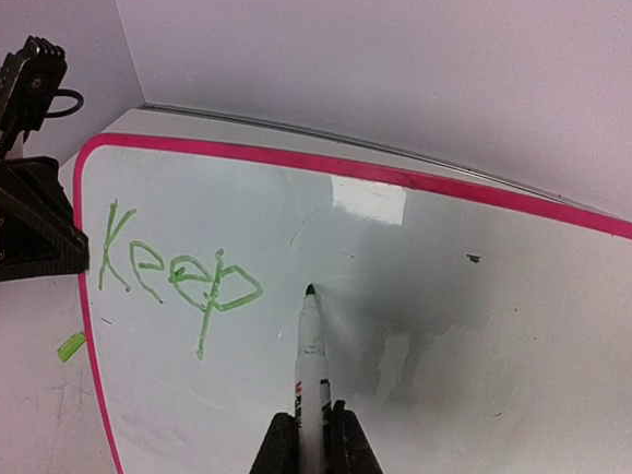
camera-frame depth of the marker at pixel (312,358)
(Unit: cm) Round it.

11 centimetres

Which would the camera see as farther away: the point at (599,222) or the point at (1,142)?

the point at (1,142)

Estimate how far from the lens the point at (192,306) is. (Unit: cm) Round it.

16 centimetres

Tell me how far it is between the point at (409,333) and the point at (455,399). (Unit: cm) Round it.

4 centimetres

